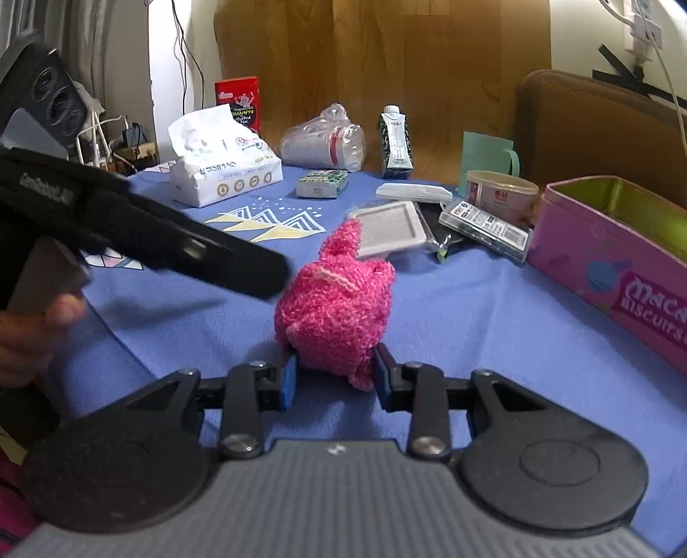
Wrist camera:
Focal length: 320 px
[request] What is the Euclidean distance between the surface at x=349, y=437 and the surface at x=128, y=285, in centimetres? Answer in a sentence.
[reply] Taking depth into account, the surface at x=349, y=437 and the surface at x=128, y=285 are 22.1 centimeters apart.
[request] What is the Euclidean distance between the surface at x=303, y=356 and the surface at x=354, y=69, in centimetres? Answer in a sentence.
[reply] Taking depth into account, the surface at x=303, y=356 and the surface at x=354, y=69 are 59.8 centimeters apart.
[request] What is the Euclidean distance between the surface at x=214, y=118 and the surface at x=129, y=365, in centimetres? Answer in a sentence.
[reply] Taking depth into account, the surface at x=214, y=118 and the surface at x=129, y=365 are 39.8 centimeters apart.
